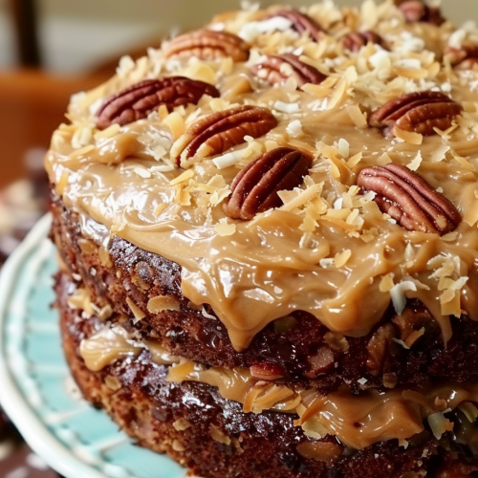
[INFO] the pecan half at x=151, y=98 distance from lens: 27 cm.
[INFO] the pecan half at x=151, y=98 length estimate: 3 cm.
